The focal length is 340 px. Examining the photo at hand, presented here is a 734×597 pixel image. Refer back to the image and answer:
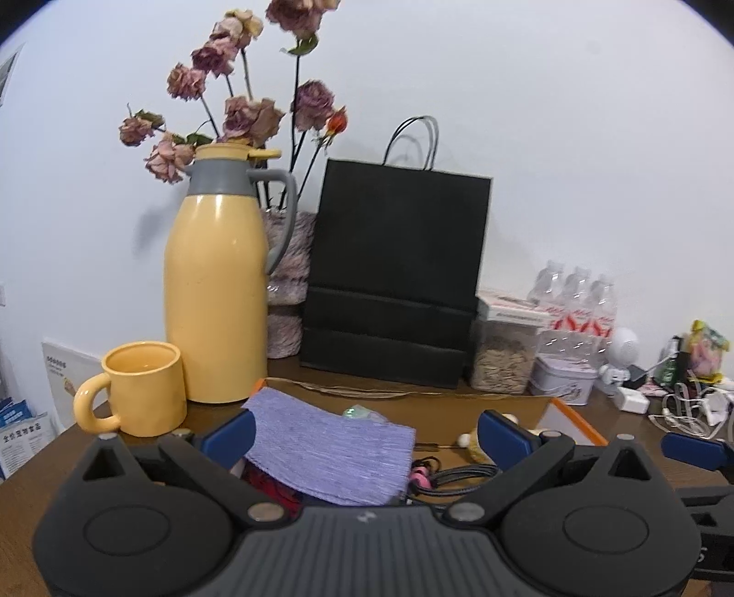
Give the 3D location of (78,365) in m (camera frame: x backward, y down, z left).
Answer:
(-0.751, 0.101, 0.862)

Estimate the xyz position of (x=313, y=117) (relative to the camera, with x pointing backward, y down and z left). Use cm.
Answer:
(-38.0, -27.9, 6.9)

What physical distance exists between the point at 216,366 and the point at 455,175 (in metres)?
0.40

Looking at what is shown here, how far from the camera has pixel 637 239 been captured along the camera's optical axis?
0.53 meters

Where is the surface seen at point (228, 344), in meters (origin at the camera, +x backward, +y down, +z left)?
(-0.379, 0.015, 0.162)

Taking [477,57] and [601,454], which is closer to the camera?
[601,454]

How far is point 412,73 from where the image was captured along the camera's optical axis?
1.630 feet

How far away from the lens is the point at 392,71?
0.50m

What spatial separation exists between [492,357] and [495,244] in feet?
0.72

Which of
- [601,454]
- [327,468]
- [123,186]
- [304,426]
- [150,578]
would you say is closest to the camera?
[150,578]

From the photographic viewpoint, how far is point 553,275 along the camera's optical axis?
0.55 metres

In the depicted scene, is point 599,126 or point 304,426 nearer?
point 304,426

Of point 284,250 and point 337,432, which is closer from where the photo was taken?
point 337,432

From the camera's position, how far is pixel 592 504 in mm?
53

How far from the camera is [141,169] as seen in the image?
595mm

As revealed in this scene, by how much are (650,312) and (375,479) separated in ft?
2.39

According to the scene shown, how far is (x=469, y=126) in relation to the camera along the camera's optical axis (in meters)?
0.52

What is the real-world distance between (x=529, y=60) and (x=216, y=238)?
662 mm

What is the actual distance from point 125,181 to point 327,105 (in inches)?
22.66

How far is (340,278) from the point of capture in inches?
19.27

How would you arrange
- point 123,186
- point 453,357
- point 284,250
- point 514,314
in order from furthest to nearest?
point 123,186
point 453,357
point 514,314
point 284,250

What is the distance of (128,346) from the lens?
0.33m

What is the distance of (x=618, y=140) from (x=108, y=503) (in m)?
0.84
